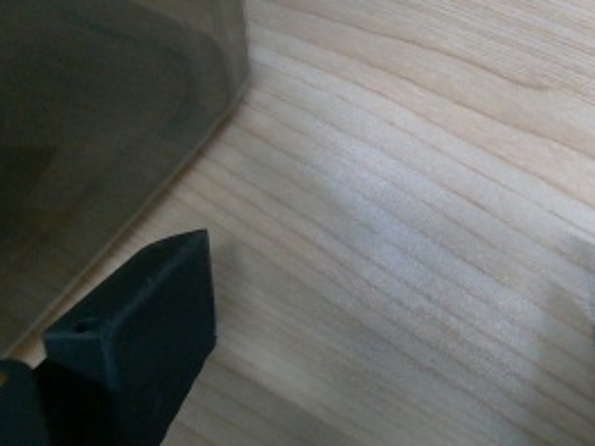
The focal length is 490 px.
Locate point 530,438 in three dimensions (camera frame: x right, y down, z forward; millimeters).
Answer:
(44, 41, 86)

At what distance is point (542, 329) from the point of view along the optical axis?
9.6cm

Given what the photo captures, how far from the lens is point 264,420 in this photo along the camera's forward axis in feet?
0.31

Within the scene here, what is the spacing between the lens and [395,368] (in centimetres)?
9.6

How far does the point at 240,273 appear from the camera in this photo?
4.34 inches

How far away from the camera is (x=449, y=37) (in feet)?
0.46

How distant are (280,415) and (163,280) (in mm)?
38

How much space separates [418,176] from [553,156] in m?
0.04

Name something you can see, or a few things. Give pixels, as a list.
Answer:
- box wall (50,116)

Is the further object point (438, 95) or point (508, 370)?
point (438, 95)

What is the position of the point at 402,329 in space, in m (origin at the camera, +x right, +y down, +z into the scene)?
(0.022, 0.022, 0.099)

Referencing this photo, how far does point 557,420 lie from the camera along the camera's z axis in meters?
0.09

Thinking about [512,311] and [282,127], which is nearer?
[512,311]

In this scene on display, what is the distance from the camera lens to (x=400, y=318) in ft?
0.33

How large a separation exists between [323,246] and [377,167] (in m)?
0.03

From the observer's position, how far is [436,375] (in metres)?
0.09

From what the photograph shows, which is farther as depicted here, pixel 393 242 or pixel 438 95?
pixel 438 95

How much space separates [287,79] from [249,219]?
4.5cm
